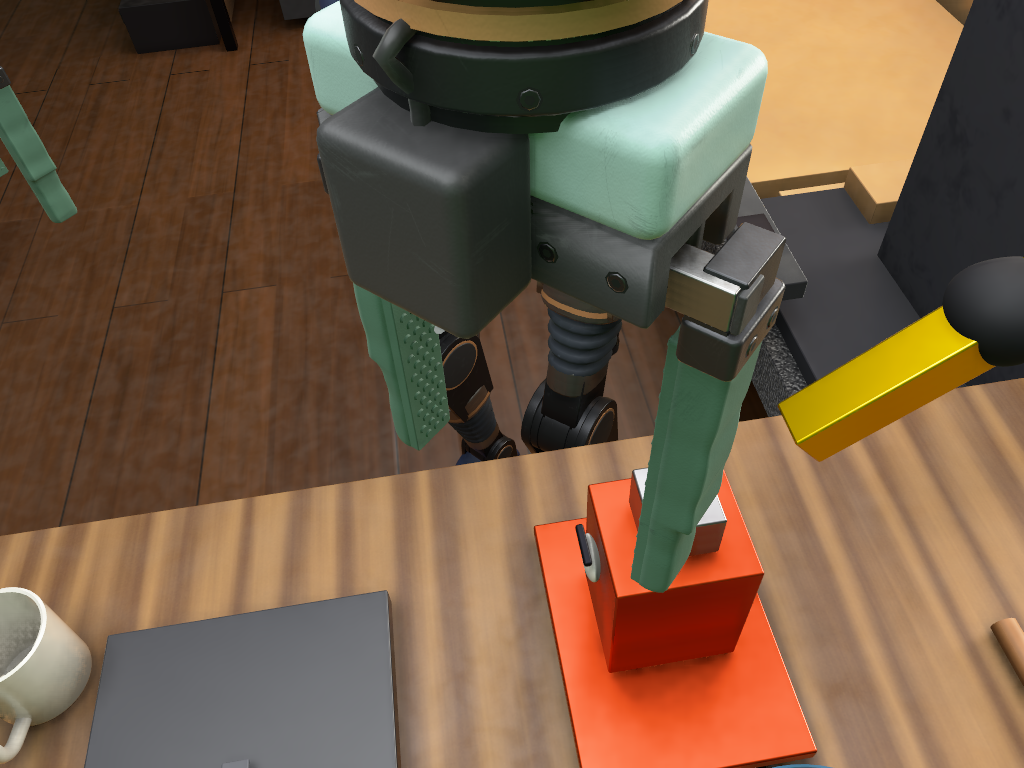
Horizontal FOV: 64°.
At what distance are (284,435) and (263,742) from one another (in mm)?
1244

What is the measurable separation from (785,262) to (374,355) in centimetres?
95.2

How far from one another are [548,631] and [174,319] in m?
1.684

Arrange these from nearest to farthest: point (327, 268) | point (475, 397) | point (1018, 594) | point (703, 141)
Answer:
point (703, 141), point (1018, 594), point (475, 397), point (327, 268)

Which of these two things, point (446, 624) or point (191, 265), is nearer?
point (446, 624)

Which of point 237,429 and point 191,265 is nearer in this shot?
point 237,429

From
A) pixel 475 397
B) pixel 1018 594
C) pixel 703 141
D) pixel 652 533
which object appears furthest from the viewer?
pixel 475 397

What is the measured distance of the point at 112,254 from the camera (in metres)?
2.236

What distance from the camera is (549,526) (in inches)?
28.01

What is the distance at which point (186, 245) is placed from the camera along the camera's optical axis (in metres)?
2.245

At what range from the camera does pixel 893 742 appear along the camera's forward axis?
0.600m

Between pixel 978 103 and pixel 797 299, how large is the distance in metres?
0.335

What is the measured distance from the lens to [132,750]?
0.603 metres

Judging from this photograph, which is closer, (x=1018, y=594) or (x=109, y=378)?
(x=1018, y=594)

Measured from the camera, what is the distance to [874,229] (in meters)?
1.277

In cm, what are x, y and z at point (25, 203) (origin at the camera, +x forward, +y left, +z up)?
(241.2, 144.5, 53.6)

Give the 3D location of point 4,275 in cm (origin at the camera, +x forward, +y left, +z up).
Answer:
(220.1, 137.6, 29.4)

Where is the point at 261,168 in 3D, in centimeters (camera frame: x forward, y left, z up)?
(246.8, 76.1, 65.5)

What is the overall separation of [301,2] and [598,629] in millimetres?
2918

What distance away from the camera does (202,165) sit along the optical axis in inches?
98.19

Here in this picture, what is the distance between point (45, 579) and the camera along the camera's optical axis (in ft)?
2.376

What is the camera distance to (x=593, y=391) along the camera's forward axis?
3.758 ft

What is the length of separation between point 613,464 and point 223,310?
156.0 cm
